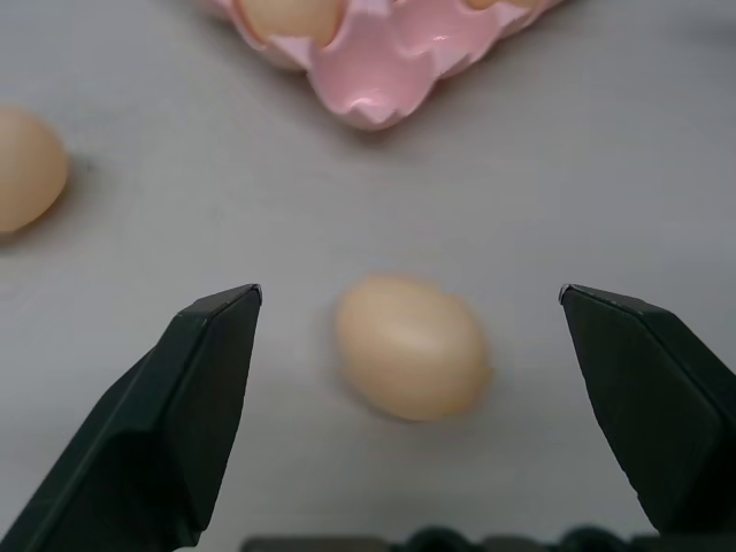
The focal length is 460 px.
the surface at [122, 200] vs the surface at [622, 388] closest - The surface at [622, 388]
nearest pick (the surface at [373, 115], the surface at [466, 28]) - The surface at [373, 115]
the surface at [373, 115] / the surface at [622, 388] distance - 13.5 cm
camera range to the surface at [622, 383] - 7.9 cm
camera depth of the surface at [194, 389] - 6.6 cm
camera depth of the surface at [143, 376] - 6.4 cm
